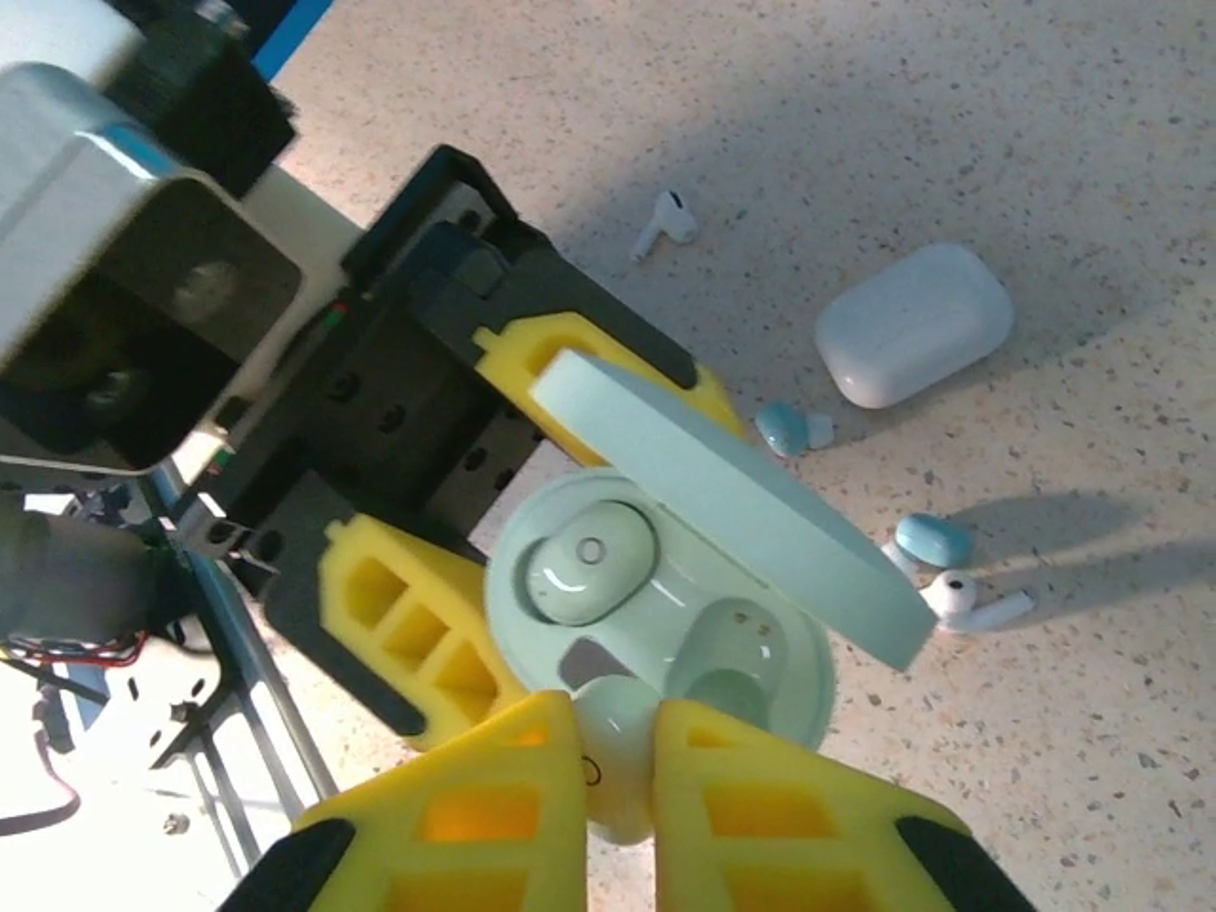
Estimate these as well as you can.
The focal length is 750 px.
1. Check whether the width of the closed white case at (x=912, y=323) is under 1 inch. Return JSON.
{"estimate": false}
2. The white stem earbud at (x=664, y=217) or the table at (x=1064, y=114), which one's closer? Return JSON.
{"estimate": "table"}
